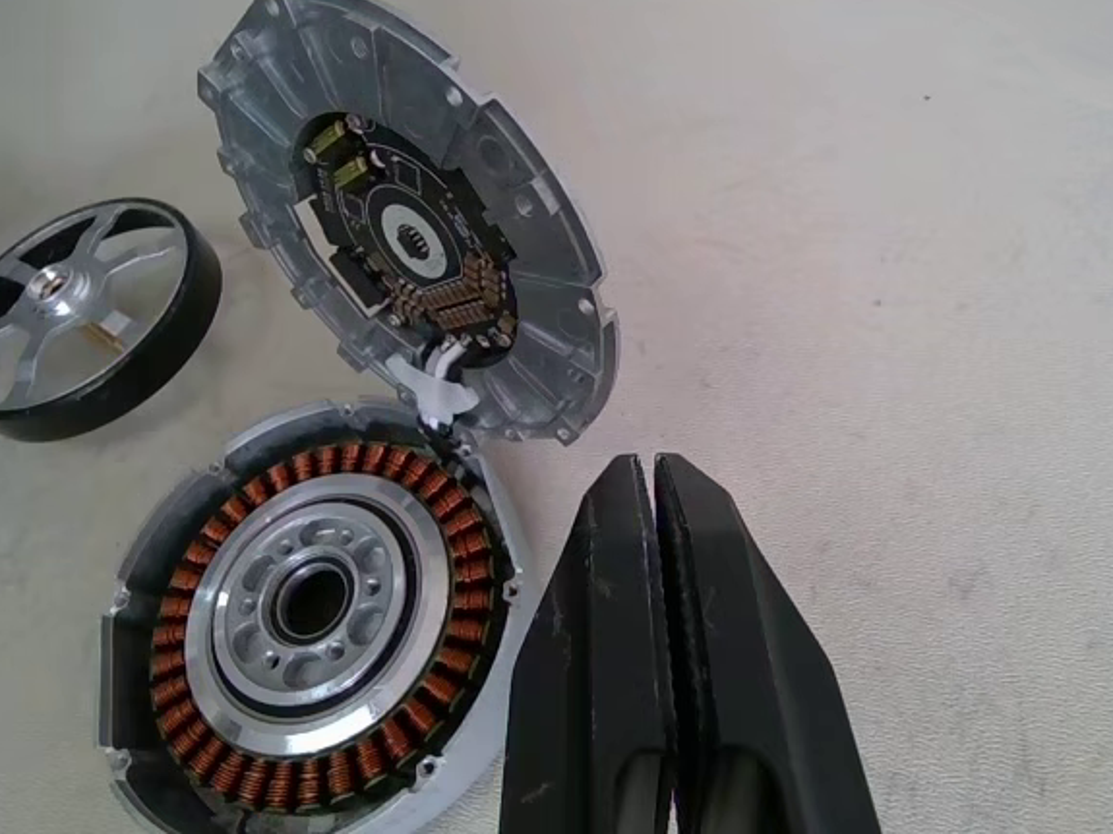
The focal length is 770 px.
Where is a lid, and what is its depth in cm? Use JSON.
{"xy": [409, 209], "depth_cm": 13.3}
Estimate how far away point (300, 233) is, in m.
0.153
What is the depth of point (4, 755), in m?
0.175
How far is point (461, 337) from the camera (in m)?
0.149
